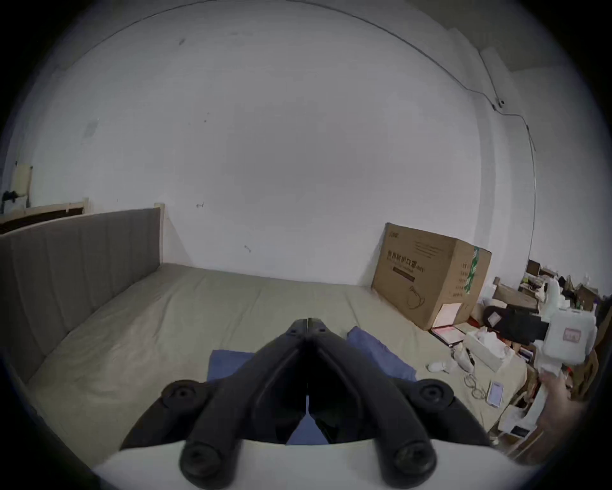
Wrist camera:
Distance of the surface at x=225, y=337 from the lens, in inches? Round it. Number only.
20
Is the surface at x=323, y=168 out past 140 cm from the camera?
No.
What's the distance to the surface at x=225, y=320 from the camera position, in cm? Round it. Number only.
61
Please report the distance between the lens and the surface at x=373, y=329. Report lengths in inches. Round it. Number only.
29
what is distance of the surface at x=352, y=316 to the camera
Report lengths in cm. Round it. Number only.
83
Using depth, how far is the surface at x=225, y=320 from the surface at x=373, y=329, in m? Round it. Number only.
0.63
